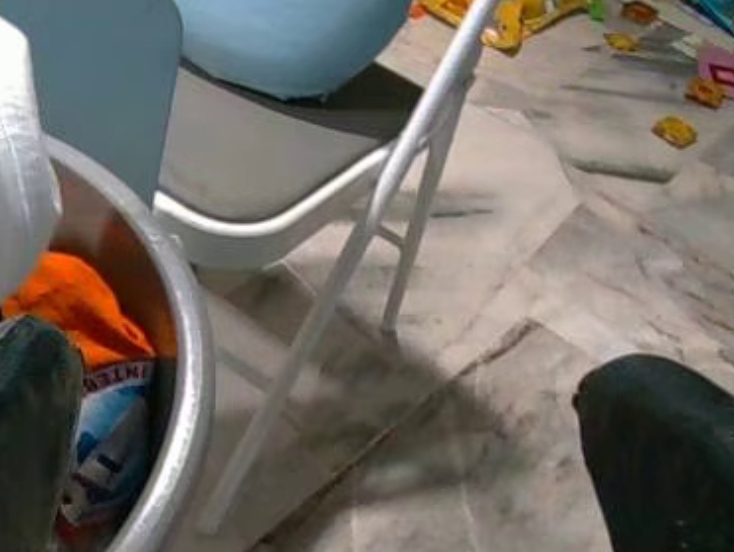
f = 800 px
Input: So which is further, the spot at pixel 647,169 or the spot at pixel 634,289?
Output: The spot at pixel 647,169.
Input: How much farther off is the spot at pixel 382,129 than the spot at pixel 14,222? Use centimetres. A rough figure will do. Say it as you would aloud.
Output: Sixty centimetres.
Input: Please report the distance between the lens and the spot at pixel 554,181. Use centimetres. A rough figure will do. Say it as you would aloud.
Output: One hundred forty-nine centimetres.
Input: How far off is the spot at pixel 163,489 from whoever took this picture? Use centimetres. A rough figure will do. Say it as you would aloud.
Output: Twenty-seven centimetres.
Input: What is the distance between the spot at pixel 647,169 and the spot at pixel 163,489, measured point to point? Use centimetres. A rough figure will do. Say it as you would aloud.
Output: One hundred forty-eight centimetres.
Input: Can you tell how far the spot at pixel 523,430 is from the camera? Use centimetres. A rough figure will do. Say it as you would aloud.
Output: One hundred seven centimetres.
